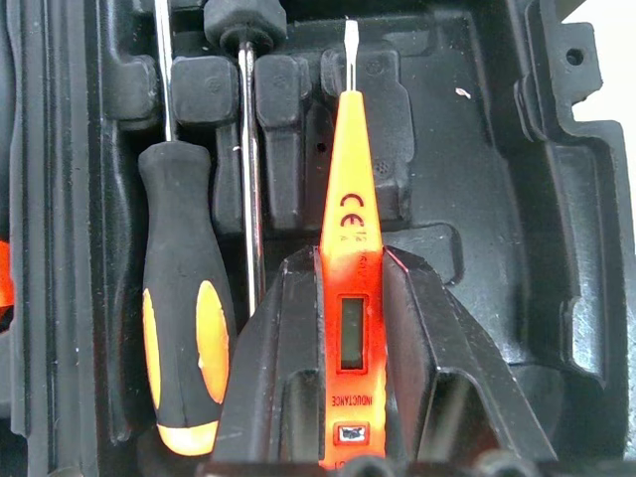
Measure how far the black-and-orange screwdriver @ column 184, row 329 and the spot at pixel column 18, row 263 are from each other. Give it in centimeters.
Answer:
4
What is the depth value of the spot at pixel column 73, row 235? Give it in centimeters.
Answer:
10
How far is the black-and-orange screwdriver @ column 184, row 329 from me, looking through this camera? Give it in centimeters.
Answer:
10
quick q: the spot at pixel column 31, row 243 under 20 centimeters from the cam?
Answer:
yes
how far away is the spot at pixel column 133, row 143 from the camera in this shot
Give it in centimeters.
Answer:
11
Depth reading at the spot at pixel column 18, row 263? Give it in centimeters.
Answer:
10
